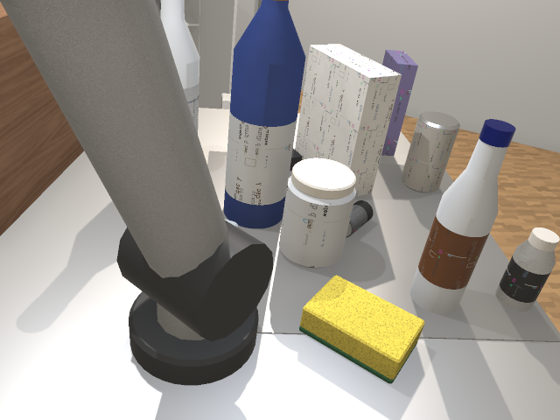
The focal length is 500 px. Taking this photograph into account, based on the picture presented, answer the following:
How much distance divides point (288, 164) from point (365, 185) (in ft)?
0.590

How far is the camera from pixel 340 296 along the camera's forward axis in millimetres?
548

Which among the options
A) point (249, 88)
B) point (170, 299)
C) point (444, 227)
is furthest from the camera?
point (249, 88)

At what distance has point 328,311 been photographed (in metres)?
0.526

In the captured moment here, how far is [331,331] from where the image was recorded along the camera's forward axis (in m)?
0.516

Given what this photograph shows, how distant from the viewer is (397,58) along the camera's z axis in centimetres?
87.5

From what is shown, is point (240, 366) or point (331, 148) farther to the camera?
point (331, 148)

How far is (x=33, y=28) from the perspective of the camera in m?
0.249

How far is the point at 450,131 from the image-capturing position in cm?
77.3

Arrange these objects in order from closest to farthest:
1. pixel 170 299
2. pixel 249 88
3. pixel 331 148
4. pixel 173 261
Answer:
pixel 173 261
pixel 170 299
pixel 249 88
pixel 331 148

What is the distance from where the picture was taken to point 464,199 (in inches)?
20.44

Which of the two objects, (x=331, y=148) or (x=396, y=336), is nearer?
(x=396, y=336)

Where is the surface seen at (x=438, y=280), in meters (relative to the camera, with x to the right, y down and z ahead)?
(0.182, 0.081, 0.570)

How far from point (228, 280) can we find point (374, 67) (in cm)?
43.7

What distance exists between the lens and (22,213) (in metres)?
0.665

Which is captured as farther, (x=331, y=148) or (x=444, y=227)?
(x=331, y=148)

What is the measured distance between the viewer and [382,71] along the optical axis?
0.709 m

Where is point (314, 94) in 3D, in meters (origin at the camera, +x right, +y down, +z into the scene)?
(0.055, -0.184, 0.798)

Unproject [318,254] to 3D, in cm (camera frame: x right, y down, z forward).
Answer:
(4.8, 5.5, 61.8)

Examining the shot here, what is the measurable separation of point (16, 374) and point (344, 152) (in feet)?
1.689

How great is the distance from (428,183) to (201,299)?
53.3 cm

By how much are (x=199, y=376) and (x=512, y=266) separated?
1.284 ft

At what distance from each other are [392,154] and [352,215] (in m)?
0.298
